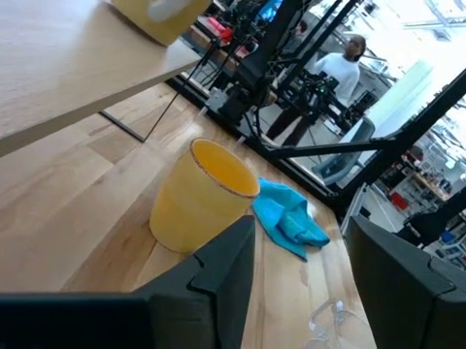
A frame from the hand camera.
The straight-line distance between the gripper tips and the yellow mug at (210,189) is 199 mm.
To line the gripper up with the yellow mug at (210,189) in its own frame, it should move 74 mm to the left and 56 mm down.
